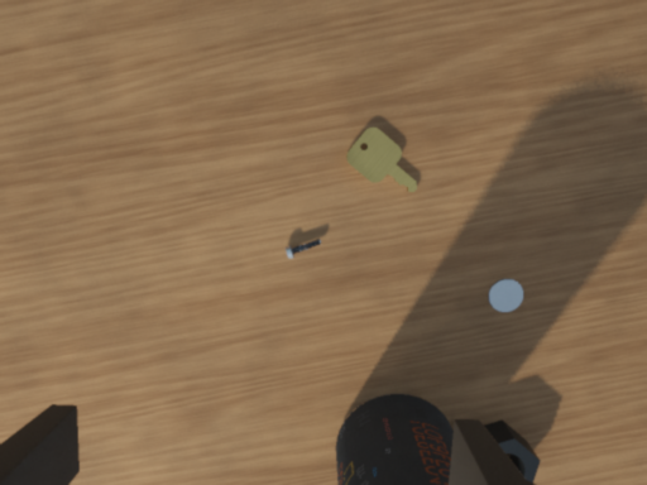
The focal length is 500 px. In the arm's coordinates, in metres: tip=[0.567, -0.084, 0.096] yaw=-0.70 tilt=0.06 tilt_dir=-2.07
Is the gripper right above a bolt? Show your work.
Bolt: pixel (301, 248)
Going straight down, the gripper lands at: (295, 261)
Offset right in the image ≈ 0.003 m
Offset up in the image ≈ 0.009 m
Image right, in the arm's axes = (cos(yaw), sin(yaw)) = (cos(-0.70), sin(-0.70)) = (0.765, -0.644)
Image up, in the arm's axes = (-sin(yaw), cos(yaw)) = (0.644, 0.765)
Move = offset right × image right + offset up × image up = 0.003 × (0.765, -0.644) + 0.009 × (0.644, 0.765) = (0.008, 0.005) m
New position = tip + move = (0.567, -0.084) + (0.008, 0.005) = (0.575, -0.079) m
Length of the move = √(0.008² + 0.005²) = 0.009 m
Lined up (within 0.02 m)? 0.009 < 0.02, so yes
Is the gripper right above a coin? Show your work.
Coin: pixel (506, 294)
Going straight down, the gripper lands at: (295, 261)
Offset right in the image ≈ 0.124 m
Offset up in the image ≈ -0.015 m
Image right, in the arm's axes = (cos(yaw), sin(yaw)) = (cos(-0.70), sin(-0.70)) = (0.765, -0.644)
Image up, in the arm's axes = (-sin(yaw), cos(yaw)) = (0.644, 0.765)
Move = offset right × image right + offset up × image up = 0.124 × (0.765, -0.644) + (-0.015) × (0.644, 0.765) = (0.085, -0.091) m
New position = tip + move = (0.567, -0.084) + (0.085, -0.091) = (0.652, -0.175) m
Length of the move = √(0.085² + (-0.091)²) = 0.125 m
Lined up (within 0.02 m)? 0.125 ≥ 0.02, so no
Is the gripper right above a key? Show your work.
Key: pixel (378, 158)
Going straight down, the gripper lands at: (295, 261)
Offset right in the image ≈ 0.043 m
Offset up in the image ≈ 0.060 m
Image right, in the arm's axes = (cos(yaw), sin(yaw)) = (cos(-0.70), sin(-0.70)) = (0.765, -0.644)
Image up, in the arm's axes = (-sin(yaw), cos(yaw)) = (0.644, 0.765)
Move = offset right × image right + offset up × image up = 0.043 × (0.765, -0.644) + 0.060 × (0.644, 0.765) = (0.072, 0.018) m
New position = tip + move = (0.567, -0.084) + (0.072, 0.018) = (0.639, -0.066) m
Length of the move = √(0.072² + 0.018²) = 0.074 m
Lined up (within 0.02 m)? 0.074 ≥ 0.02, so no
